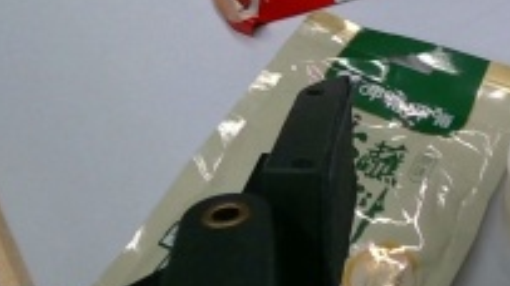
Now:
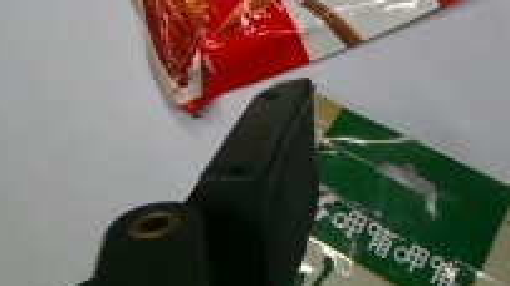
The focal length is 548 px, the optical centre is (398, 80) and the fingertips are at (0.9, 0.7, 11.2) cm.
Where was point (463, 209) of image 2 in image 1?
[452, 78]
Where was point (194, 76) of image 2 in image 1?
[254, 2]
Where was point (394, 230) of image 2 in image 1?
[404, 95]
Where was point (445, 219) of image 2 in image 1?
[440, 85]
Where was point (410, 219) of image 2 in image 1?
[414, 87]
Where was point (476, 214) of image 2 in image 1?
[462, 80]
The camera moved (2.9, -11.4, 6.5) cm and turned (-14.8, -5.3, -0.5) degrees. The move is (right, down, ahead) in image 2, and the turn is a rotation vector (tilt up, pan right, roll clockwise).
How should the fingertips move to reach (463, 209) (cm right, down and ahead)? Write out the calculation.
In image 1: (452, 78)
Lens distortion: small
Without the rotation = (452, 78) rotated by (14.8, 5.3, 0.5) degrees = (508, -67)
Parallax in y = -67 - 209 = -276 px
Pixels from centre = -67 - 80 = -147 px
Depth = (focal length × move down - pixels from centre × move ahead) / parallax = (548 × (-11.4) - (-147) × 6.5) / (-276) = (-6247.2 - (-955.5)) / (-276) = -5291.7 / (-276) = 19.2 cm
Right of the camera = (x - centre x) × depth / focal length = (463 - 398) × 19.2 / 548 = 2.3 cm
Down from the camera = (y - centre y) × depth / focal length = (209 - 80) × 19.2 / 548 = 4.5 cm
From the fingertips = (right, down, depth) - fingertips = (2.3, 4.5, 19.2) - (0.9, 0.7, 11.2) = (1.4, 3.8, 8.0) cm
If I closed now, would that point be between the fingertips? no
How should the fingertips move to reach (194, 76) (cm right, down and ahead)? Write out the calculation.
In image 1: (254, 2)
Lens distortion: small
Without the rotation = (254, 2) rotated by (14.8, 5.3, 0.5) degrees = (300, -149)
Parallax in y = -149 - 76 = -225 px
Pixels from centre = -149 - 80 = -229 px
Depth = (focal length × move down - pixels from centre × move ahead) / parallax = (548 × (-11.4) - (-229) × 6.5) / (-225) = (-6247.2 - (-1488.5)) / (-225) = -4758.7 / (-225) = 21.1 cm
Right of the camera = (x - centre x) × depth / focal length = (194 - 398) × 21.1 / 548 = -7.9 cm
Down from the camera = (y - centre y) × depth / focal length = (76 - 80) × 21.1 / 548 = -0.2 cm
From the fingertips = (right, down, depth) - fingertips = (-7.9, -0.2, 21.1) - (0.9, 0.7, 11.2) = (-8.8, -0.9, 9.9) cm
If I closed now, would that point be between the fingertips? no
